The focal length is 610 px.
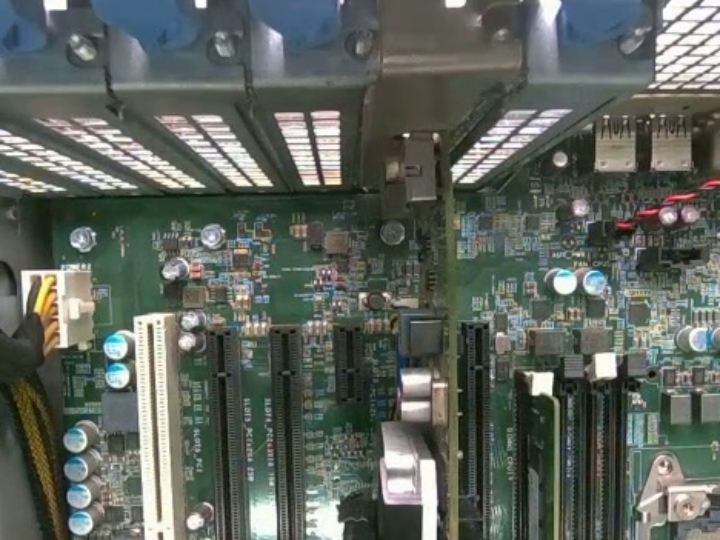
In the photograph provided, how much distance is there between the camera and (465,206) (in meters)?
0.202

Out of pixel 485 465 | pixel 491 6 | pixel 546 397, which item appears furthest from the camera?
pixel 485 465

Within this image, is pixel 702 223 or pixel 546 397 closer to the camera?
pixel 546 397

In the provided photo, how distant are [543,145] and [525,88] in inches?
1.75

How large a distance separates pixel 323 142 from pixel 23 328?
9.3cm

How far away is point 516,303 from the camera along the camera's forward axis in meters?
0.201

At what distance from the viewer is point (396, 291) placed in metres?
0.201

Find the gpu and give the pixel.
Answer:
(406, 511)

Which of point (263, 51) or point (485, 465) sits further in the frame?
point (485, 465)

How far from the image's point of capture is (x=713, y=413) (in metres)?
0.196

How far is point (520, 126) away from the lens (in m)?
0.121

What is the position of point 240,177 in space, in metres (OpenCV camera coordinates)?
(-0.033, -0.025, 0.170)

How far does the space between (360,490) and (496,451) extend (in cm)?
4.7

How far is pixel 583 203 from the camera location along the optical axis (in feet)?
0.635

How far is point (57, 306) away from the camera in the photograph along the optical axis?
6.91 inches

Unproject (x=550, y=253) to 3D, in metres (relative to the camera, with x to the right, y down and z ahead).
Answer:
(0.064, -0.005, 0.202)

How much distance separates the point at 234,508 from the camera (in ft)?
0.645

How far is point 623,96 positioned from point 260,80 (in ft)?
0.195
